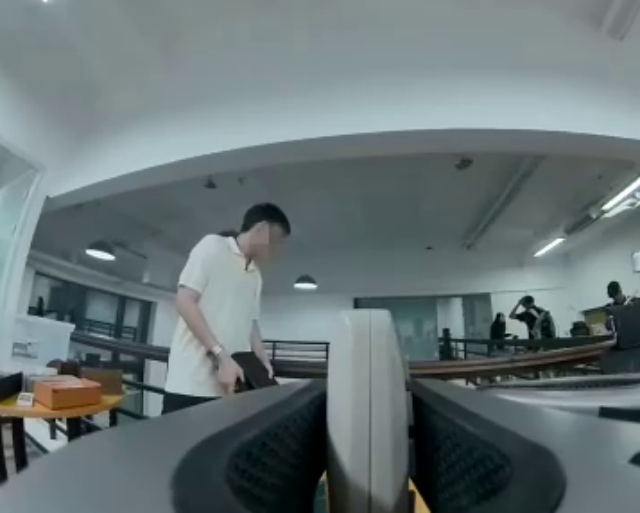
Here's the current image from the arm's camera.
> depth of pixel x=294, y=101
Approx. 1.74 m
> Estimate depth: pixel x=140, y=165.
Approx. 1.98 m
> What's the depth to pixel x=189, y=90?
Approx. 2.15 m
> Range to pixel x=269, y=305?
Approx. 7.32 m
